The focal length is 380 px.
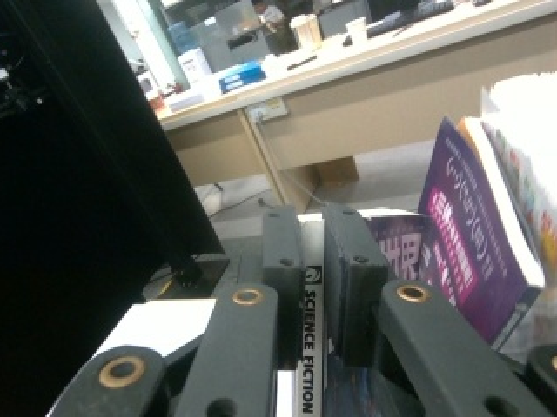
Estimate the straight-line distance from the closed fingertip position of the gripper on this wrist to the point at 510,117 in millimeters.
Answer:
188

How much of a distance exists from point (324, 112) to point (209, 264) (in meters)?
0.915

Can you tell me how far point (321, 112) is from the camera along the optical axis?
1545 mm

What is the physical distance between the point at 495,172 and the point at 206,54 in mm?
5182

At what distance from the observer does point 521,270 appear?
0.525ft

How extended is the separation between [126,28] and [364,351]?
5356 millimetres

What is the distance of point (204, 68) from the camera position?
16.200 feet

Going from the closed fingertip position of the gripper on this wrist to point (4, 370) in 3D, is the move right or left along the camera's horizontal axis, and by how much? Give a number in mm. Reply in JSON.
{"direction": "left", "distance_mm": 881}

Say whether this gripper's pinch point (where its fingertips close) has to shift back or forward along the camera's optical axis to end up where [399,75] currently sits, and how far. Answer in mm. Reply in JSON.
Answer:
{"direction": "forward", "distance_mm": 1257}

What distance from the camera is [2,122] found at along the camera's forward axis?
49.62 inches

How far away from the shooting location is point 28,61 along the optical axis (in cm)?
130.7

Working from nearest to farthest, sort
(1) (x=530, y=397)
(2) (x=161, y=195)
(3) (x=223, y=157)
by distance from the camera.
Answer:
1. (1) (x=530, y=397)
2. (2) (x=161, y=195)
3. (3) (x=223, y=157)

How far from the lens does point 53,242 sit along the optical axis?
4.533 feet

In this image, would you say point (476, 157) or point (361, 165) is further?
point (361, 165)

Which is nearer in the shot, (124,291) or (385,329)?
(385,329)

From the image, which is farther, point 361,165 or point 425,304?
point 361,165

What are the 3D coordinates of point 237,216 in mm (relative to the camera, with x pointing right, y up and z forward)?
(-246, -47, 2274)

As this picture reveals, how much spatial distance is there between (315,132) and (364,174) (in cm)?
61.0

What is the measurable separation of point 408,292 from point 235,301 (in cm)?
3.3

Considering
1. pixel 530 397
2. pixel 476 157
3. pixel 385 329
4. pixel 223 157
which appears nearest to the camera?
pixel 530 397

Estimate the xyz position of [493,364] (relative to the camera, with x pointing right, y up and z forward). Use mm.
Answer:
(30, -22, 54)

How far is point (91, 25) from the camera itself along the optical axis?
1278mm

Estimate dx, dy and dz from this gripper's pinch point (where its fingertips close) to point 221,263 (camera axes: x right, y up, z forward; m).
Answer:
(-0.286, -0.263, 1.746)

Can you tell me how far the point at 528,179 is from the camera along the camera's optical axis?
0.635 ft

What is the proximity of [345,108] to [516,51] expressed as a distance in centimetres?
58.6

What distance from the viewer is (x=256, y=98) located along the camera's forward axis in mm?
1582

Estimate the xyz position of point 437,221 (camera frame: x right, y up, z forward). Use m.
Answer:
(0.119, -0.010, 0.284)
